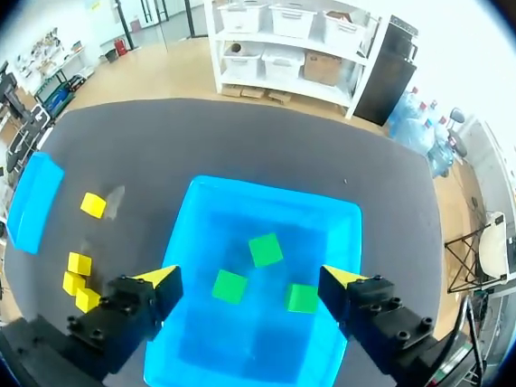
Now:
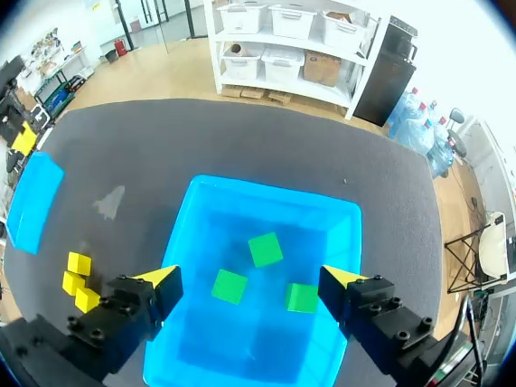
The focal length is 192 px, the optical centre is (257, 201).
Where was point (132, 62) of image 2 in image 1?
[132, 62]
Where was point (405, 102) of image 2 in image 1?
[405, 102]
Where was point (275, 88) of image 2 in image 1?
[275, 87]
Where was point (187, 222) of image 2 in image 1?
[187, 223]
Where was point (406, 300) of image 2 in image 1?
[406, 300]
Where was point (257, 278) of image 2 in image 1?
[257, 279]
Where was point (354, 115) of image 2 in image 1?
[354, 114]
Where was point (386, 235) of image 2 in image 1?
[386, 235]
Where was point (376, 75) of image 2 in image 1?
[376, 74]
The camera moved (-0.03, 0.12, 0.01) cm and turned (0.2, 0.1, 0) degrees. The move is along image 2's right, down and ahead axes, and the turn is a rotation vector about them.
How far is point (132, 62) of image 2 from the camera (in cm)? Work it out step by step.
Same point in image 1: (132, 62)
Lens distortion: too large to triangulate
Depth ≈ 191.1 cm
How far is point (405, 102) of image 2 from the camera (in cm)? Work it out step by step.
Same point in image 1: (405, 102)
Lens distortion: too large to triangulate
Depth ≈ 96.2 cm
